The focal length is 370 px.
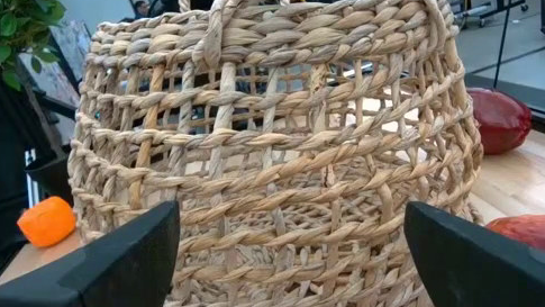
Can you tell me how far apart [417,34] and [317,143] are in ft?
0.230

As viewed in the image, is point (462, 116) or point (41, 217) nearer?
point (462, 116)

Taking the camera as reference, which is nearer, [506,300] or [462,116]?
[506,300]

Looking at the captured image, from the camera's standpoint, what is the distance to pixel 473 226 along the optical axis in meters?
0.087

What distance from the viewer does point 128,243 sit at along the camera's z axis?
0.245 ft

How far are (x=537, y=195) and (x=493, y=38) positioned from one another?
4.106 metres

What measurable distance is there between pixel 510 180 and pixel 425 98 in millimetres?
266

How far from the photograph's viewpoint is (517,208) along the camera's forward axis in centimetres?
33.0

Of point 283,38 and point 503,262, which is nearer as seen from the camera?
point 503,262

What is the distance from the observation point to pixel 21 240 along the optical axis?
634 mm

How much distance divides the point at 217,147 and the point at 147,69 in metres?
0.058

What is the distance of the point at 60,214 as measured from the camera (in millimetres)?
537

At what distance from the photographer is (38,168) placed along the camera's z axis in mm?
620

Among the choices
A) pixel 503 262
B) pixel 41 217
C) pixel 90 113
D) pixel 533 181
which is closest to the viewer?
pixel 503 262

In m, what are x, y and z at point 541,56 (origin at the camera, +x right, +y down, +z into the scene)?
(2.136, -0.770, 2.925)

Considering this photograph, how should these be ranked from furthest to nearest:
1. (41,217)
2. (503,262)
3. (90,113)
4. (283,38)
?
(41,217), (90,113), (283,38), (503,262)

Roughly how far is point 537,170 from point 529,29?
4.216 m

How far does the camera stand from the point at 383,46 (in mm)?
162

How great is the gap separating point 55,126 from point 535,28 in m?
4.352

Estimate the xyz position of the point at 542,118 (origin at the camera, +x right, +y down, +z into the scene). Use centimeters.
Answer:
(31.8, -4.1, 43.4)

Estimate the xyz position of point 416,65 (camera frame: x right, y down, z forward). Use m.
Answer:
(0.068, -0.041, 0.173)

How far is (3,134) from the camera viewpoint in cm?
68.8

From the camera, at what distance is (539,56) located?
2.934m
